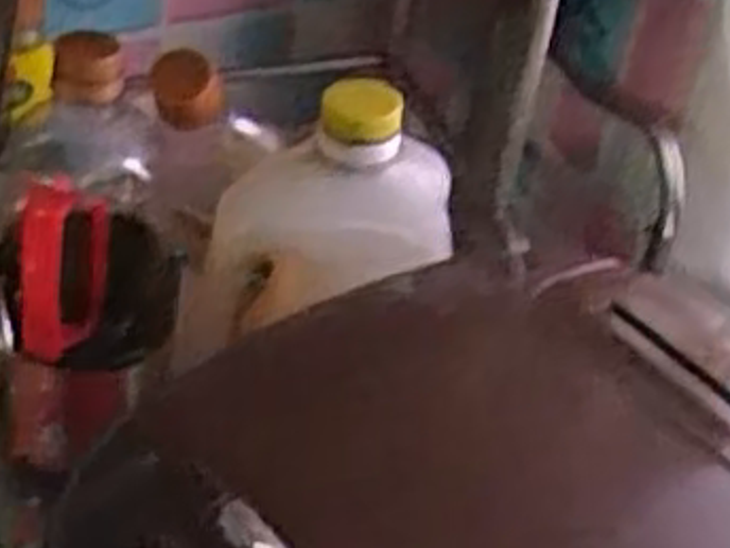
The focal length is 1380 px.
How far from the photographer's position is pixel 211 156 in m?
0.737

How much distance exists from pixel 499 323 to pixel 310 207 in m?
0.131

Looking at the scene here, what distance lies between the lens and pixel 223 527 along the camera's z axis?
512 mm

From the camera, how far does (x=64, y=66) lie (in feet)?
2.187

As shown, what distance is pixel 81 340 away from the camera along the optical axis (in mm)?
723

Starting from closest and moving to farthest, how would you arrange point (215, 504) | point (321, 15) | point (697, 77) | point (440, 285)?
1. point (215, 504)
2. point (440, 285)
3. point (697, 77)
4. point (321, 15)

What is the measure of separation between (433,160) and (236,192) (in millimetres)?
107

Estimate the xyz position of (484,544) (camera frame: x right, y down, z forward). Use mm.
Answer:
(56, 126, 649)

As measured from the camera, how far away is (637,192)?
876 mm

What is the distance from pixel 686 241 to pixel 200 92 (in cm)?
31.3

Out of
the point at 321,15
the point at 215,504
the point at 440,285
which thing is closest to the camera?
the point at 215,504

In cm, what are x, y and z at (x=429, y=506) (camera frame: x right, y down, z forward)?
(3.0, 10.8, 64.2)

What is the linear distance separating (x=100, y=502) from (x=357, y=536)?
151 mm

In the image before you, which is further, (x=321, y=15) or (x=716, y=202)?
(x=321, y=15)

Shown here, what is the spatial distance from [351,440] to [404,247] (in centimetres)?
12.8

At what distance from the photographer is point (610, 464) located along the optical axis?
638 mm

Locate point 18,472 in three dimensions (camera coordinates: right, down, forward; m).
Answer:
(-0.206, 0.118, 0.804)

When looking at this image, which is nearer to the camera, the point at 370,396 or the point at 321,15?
the point at 370,396

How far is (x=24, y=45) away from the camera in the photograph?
744mm

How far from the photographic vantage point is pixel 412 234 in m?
0.716

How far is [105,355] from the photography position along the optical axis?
72.8 cm

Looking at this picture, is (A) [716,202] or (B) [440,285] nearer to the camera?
(B) [440,285]

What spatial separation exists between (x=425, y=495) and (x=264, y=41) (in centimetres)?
43.0
